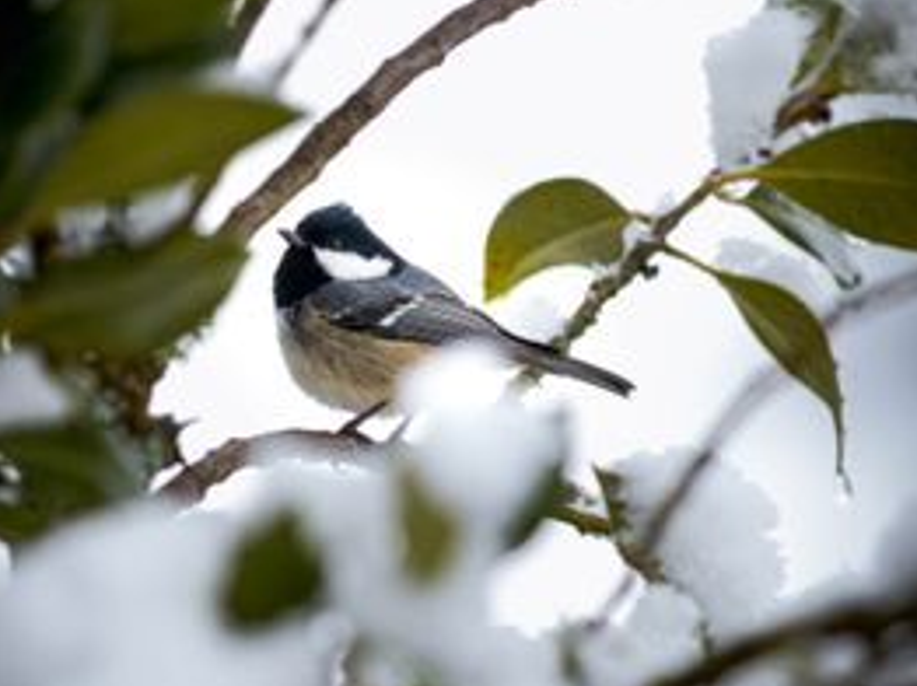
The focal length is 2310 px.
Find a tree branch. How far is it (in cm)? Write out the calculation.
Pixel: (260, 456)
Opposite edges: (155, 488), (369, 439)
Size in pixels = √((369 - 155)² + (488 - 439)²) = 220 px
True size ≈ 7.0 cm
Depth = focal length × true size / size in pixels = 2310 × 7.0 / 220 = 73.5 cm
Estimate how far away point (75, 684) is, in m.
0.445
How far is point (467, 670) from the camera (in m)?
0.463
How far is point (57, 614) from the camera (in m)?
0.453
